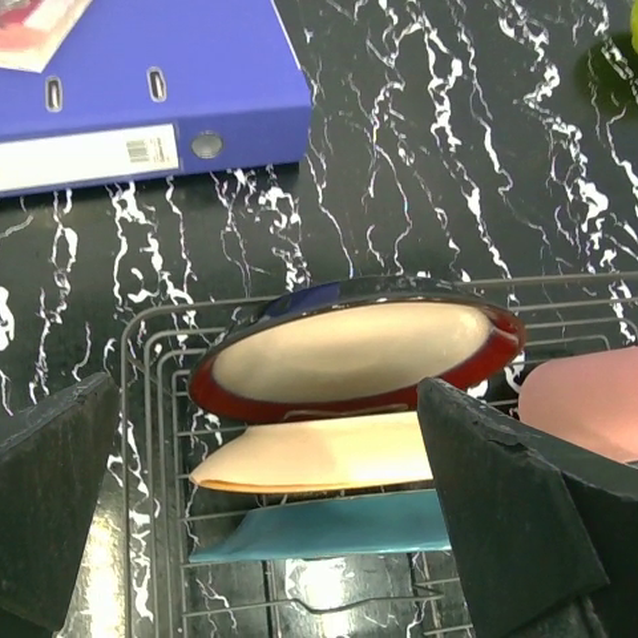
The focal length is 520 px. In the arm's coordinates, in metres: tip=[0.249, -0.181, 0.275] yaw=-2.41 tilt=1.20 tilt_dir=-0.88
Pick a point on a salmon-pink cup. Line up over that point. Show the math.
Salmon-pink cup: pixel (624, 404)
Spot straight below the gripper: (246, 440)
Error right in the image ≈ 0.226 m
Error up in the image ≈ 0.027 m
Image right, in the arm's axes = (cos(yaw), sin(yaw)) = (cos(-2.41), sin(-2.41)) = (-0.744, -0.668)
Image up, in the arm's axes = (-sin(yaw), cos(yaw)) = (0.668, -0.744)
Move = error right × image right + error up × image up = 0.226 × (-0.744, -0.668) + 0.027 × (0.668, -0.744) = (-0.150, -0.171) m
Target = tip + move = (0.249, -0.181) + (-0.150, -0.171) = (0.099, -0.352) m
Distance to move = √((-0.150)² + (-0.171)²) = 0.227 m
Lined up already (within 0.02 m)? 0.227 ≥ 0.02, so no
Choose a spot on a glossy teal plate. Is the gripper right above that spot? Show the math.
Glossy teal plate: pixel (399, 521)
Spot straight below the gripper: (246, 440)
Error right in the image ≈ 0.061 m
Error up in the image ≈ -0.037 m
Image right, in the arm's axes = (cos(yaw), sin(yaw)) = (cos(-2.41), sin(-2.41)) = (-0.744, -0.668)
Image up, in the arm's axes = (-sin(yaw), cos(yaw)) = (0.668, -0.744)
Move = error right × image right + error up × image up = 0.061 × (-0.744, -0.668) + (-0.037) × (0.668, -0.744) = (-0.070, -0.013) m
Target = tip + move = (0.249, -0.181) + (-0.070, -0.013) = (0.179, -0.194) m
Distance to move = √((-0.070)² + (-0.013)²) = 0.071 m
Lined up (within 0.02 m)? 0.071 ≥ 0.02, so no
